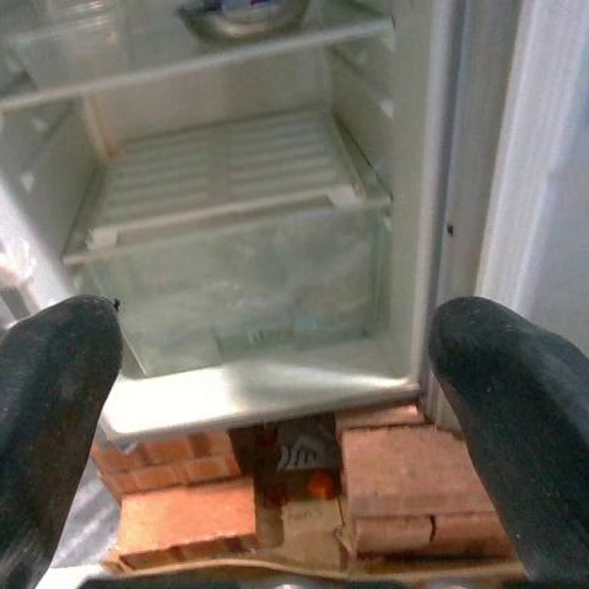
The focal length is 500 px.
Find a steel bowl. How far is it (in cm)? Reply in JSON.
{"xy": [257, 21], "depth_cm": 45.7}
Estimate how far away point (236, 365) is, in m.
0.704
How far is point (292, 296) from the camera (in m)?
0.642
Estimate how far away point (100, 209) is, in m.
0.595
